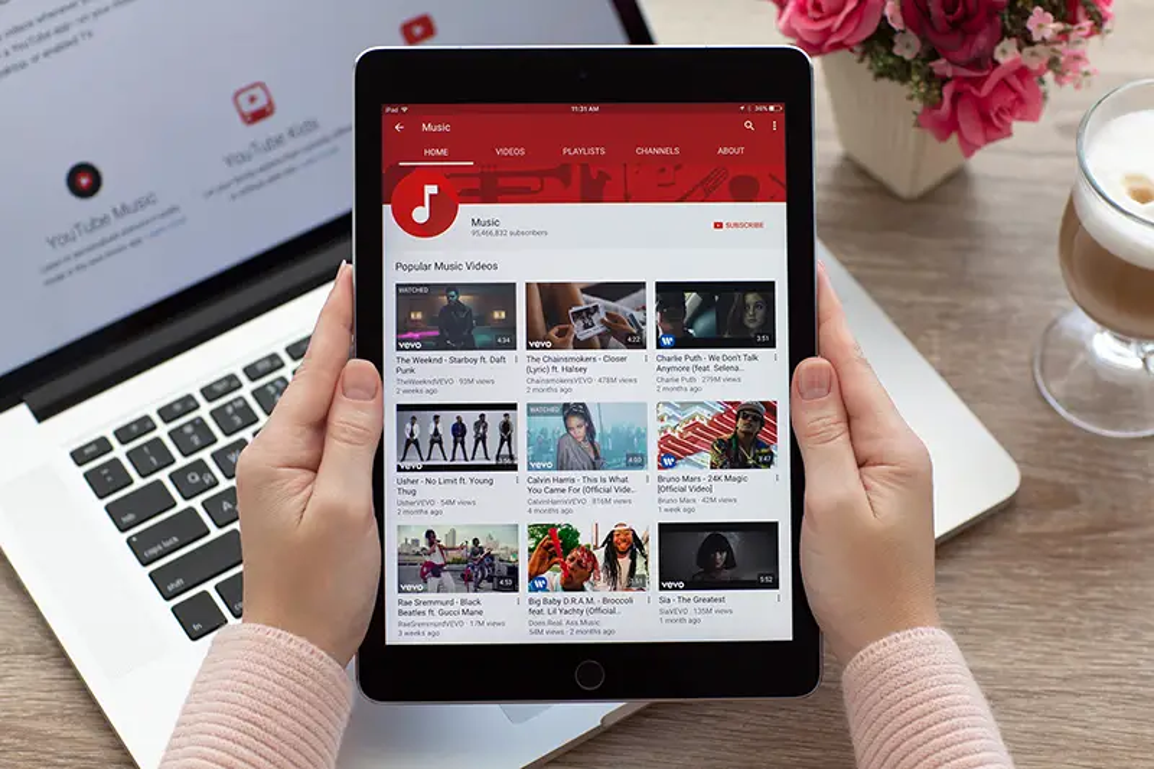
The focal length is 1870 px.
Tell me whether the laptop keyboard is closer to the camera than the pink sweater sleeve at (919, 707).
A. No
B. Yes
A. No
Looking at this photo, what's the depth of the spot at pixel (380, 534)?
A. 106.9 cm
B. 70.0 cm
B. 70.0 cm
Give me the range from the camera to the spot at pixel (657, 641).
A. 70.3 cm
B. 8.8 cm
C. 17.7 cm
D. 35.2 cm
A. 70.3 cm
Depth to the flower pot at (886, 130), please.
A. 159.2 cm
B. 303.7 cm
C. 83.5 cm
C. 83.5 cm
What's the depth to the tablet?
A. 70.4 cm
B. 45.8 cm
A. 70.4 cm
